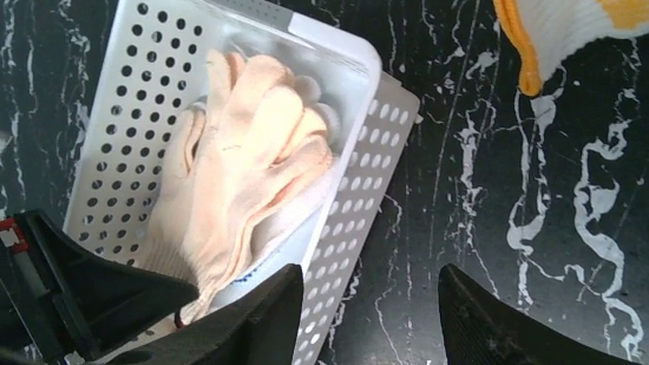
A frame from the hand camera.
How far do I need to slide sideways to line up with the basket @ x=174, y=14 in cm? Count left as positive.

14.9

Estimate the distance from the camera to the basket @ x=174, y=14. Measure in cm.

33.8

